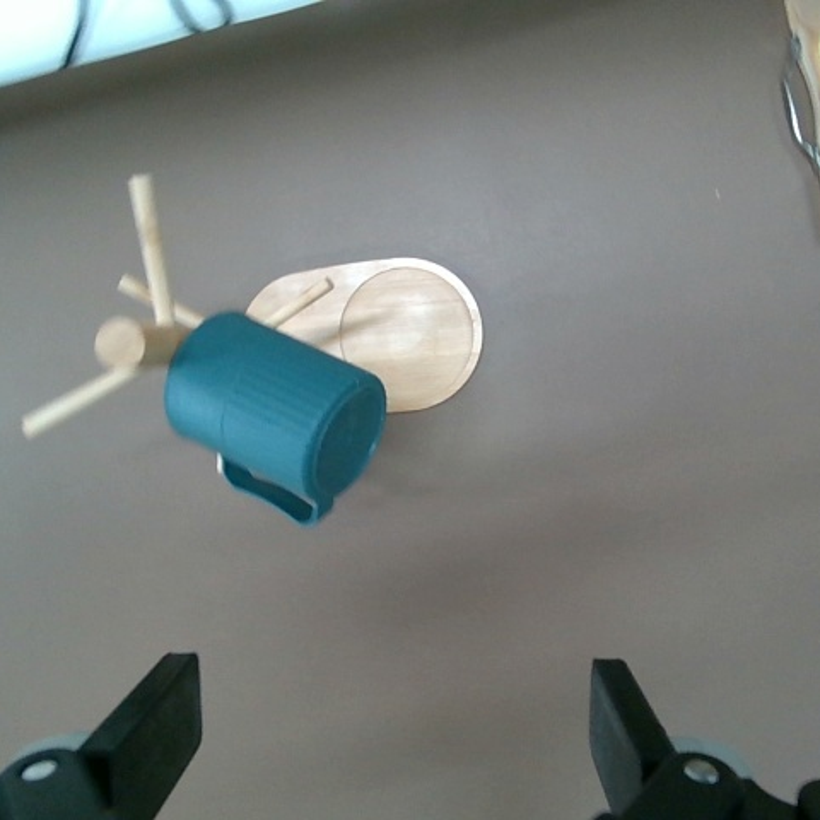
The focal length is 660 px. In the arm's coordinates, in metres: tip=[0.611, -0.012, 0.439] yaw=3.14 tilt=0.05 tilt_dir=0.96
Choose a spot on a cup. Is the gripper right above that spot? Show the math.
Cup: at (272, 419)
Where the gripper would land: (444, 423)
Offset right in the picture ≈ -0.083 m
Offset up in the picture ≈ 0.039 m
Picture right, in the arm's axes = (cos(yaw), sin(yaw)) = (cos(3.14), sin(3.14)) = (-1.000, 0.002)
Picture up, in the arm's axes = (-sin(yaw), cos(yaw)) = (-0.002, -1.000)
Move = offset right · picture right + offset up · picture up = -0.083 · (-1.000, 0.002) + 0.039 · (-0.002, -1.000) = (0.083, -0.039) m
Target = tip + move = (0.611, -0.012) + (0.083, -0.039) = (0.694, -0.051) m
Distance to move = √(0.083² + (-0.039)²) = 0.092 m
Lined up (within 0.02 m)? 0.092 ≥ 0.02, so no
